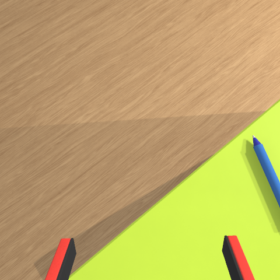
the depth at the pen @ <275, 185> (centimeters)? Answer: 23.3 centimeters
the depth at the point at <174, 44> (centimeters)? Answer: 125.6 centimeters
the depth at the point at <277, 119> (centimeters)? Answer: 26.5 centimeters
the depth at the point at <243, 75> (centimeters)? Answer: 115.7 centimeters
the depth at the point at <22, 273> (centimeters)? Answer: 96.3 centimeters
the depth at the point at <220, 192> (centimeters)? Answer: 24.5 centimeters
